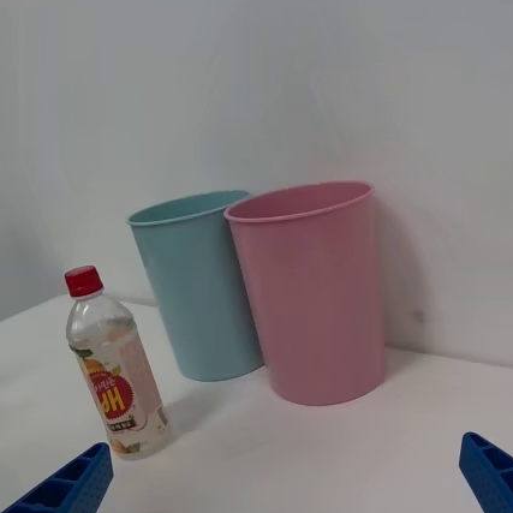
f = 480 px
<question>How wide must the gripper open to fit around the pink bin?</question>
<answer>145mm</answer>
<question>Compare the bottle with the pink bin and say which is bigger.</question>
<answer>the pink bin</answer>
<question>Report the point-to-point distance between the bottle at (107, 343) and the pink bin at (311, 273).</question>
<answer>210mm</answer>
